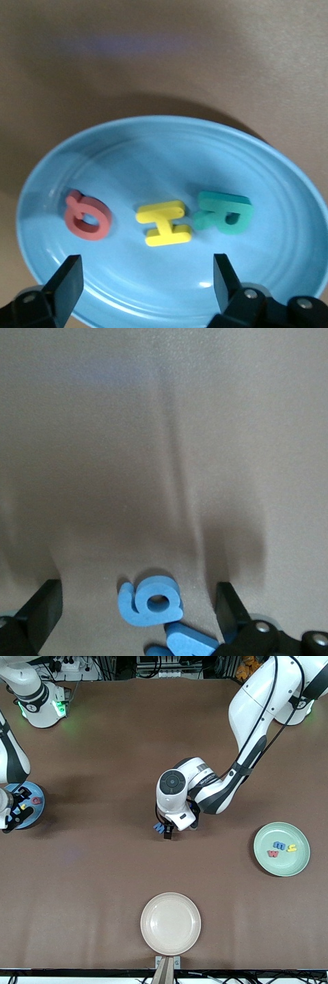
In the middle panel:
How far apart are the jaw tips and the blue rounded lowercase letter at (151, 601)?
2.2 cm.
